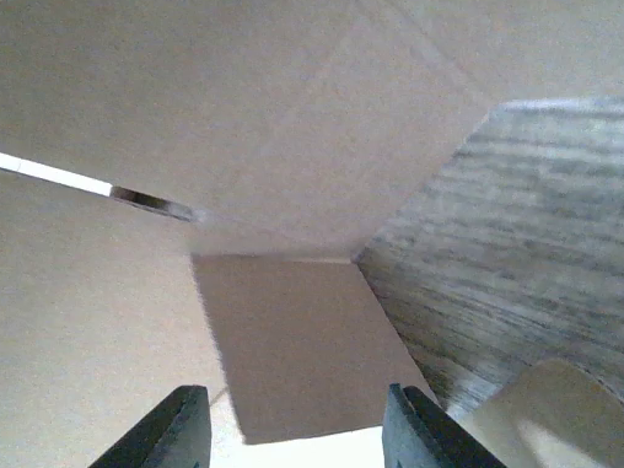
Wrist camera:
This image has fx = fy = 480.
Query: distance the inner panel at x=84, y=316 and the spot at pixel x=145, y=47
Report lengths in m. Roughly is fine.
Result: ~0.08 meters
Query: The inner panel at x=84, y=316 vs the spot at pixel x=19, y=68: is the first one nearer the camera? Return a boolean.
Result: false
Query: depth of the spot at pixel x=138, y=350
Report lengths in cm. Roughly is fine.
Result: Roughly 15 centimeters.
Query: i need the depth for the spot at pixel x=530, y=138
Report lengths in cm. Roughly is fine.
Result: I'd say 13 centimeters.
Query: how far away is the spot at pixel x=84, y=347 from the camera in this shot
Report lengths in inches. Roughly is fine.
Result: Maybe 5 inches.
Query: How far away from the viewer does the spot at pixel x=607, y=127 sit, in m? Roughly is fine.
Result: Looks like 0.12 meters.
